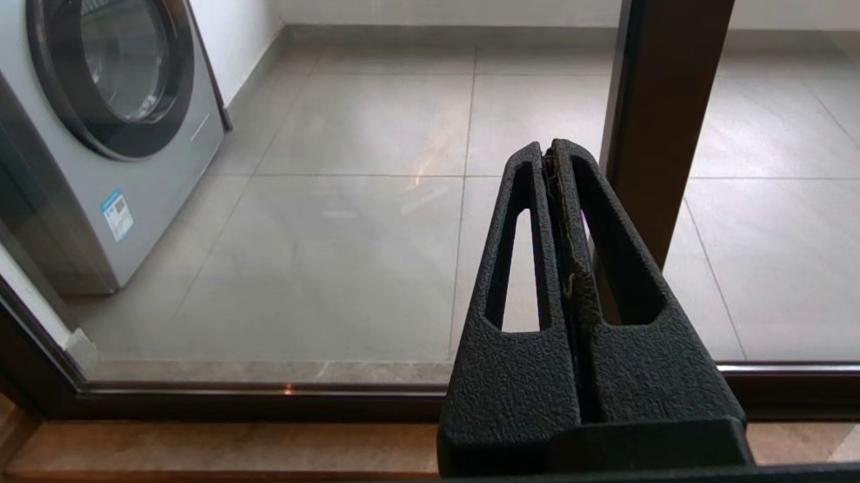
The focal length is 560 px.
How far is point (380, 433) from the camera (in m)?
1.000
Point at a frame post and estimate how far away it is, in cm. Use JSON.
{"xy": [683, 37], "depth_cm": 54.0}
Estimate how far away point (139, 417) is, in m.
1.022
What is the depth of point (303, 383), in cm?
105.9
